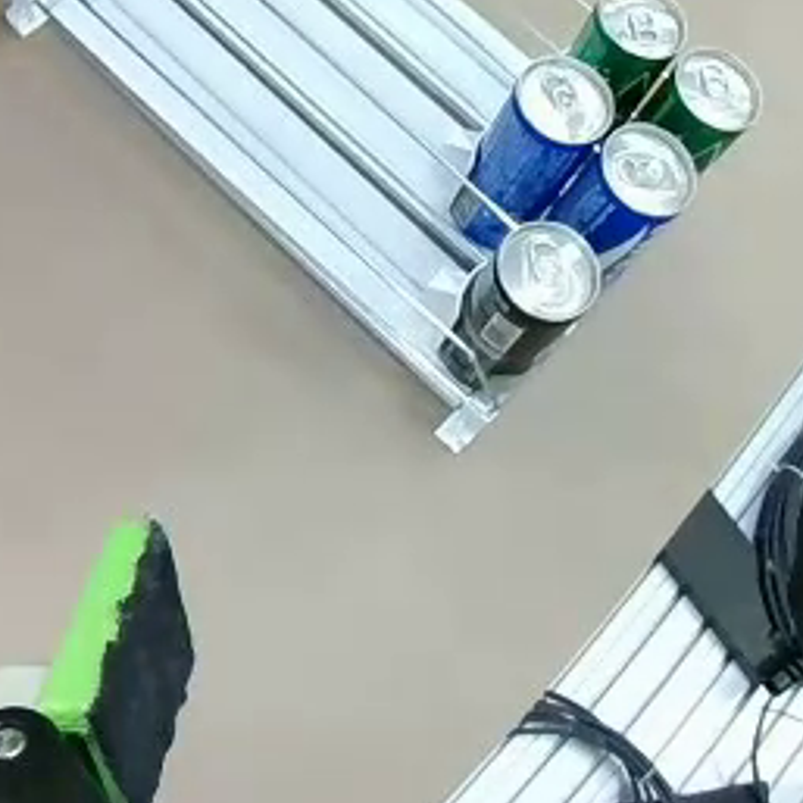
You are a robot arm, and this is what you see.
Is the Pepsi can at (635, 185) too broad to fit between fingers with a 11 centimeters opening? True or false?
=> false
If the fingers spread to 2 centimeters, is the blue can at (545, 132) too wide for them? True or false?
=> true
hey, quick one: which side does the blue can at (545, 132) need to scoot toward to be centred horizontally in the picture?
=> left
